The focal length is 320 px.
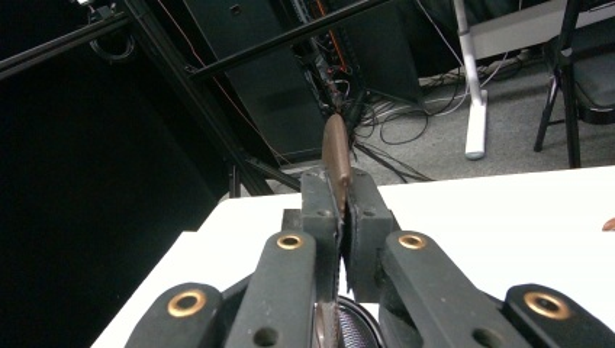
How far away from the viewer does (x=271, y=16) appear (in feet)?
4.247

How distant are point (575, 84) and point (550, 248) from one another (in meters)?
0.651

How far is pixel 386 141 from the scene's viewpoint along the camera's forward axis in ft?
5.331

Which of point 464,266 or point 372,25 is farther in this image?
point 372,25

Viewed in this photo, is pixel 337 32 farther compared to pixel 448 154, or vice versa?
pixel 337 32

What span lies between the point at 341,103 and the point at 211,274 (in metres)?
1.542

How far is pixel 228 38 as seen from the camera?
135.1cm

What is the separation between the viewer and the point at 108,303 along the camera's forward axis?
3.676ft

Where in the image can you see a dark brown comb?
[334, 154]

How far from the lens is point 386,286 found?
75 millimetres

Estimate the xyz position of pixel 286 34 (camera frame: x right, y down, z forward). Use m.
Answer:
(-0.064, -0.439, 0.990)

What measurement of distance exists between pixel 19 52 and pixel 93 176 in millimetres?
418

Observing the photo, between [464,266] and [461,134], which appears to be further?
[461,134]

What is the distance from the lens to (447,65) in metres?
1.727

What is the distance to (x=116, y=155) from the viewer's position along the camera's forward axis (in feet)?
3.862

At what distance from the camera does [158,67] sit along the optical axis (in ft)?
3.991

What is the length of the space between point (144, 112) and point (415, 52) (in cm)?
140.4

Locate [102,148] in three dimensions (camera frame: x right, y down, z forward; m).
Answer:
(-0.740, -0.090, 1.134)
